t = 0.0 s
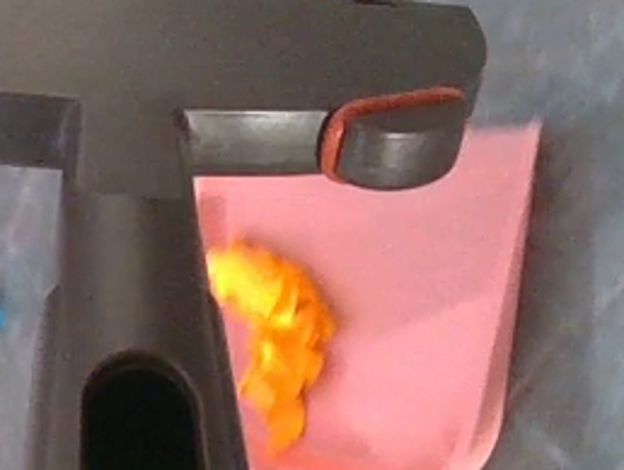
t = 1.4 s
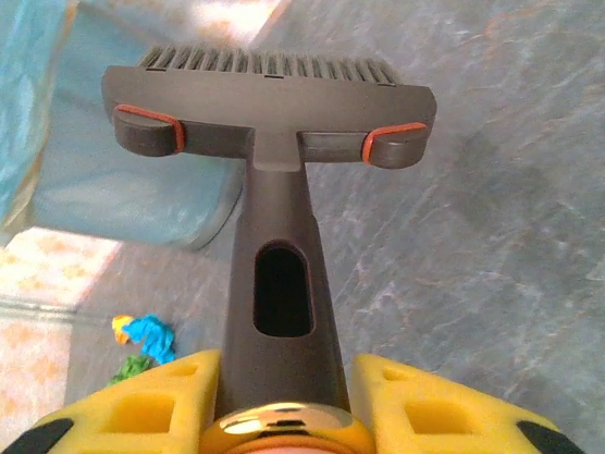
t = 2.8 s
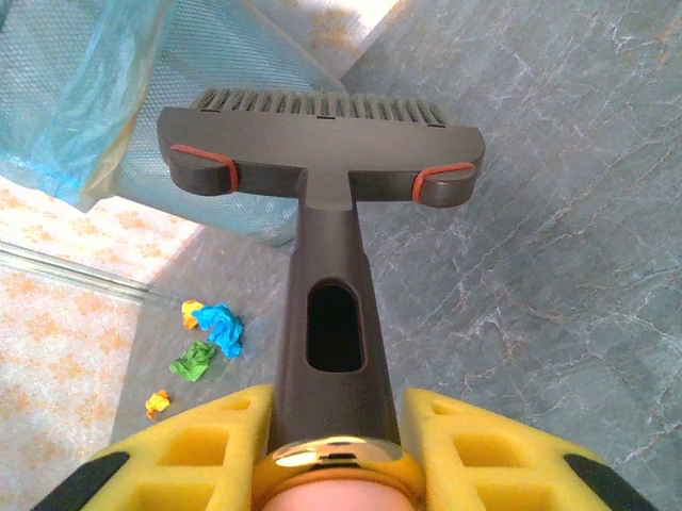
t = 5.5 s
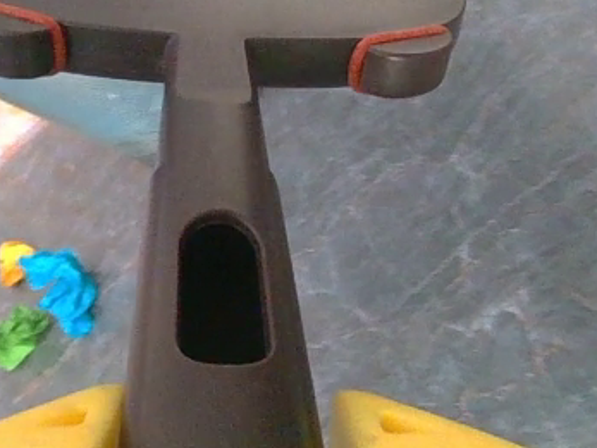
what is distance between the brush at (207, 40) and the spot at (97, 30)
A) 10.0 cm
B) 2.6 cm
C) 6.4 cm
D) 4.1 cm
B

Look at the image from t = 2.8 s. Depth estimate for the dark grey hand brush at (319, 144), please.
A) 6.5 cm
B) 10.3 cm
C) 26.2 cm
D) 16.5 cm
D

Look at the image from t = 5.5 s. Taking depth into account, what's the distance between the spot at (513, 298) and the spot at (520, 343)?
1.7 cm

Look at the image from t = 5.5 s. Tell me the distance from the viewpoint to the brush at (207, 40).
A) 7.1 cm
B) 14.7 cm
B

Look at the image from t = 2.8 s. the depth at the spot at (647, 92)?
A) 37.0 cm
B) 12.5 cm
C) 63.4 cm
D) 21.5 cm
D

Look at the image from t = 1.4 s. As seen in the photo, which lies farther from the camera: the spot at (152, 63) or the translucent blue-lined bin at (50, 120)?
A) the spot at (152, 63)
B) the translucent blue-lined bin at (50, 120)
B

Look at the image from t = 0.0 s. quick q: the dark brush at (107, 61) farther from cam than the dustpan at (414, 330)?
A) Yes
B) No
B

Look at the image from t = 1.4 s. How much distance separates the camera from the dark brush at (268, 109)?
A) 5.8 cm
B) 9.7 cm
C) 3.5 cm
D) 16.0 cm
D

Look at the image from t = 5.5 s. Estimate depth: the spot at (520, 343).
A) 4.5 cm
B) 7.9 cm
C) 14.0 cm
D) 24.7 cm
D

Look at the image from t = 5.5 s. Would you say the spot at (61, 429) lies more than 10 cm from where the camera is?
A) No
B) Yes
A

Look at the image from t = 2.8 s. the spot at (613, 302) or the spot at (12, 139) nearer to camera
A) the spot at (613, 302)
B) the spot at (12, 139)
A

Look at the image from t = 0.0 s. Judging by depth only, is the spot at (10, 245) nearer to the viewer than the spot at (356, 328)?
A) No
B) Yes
A

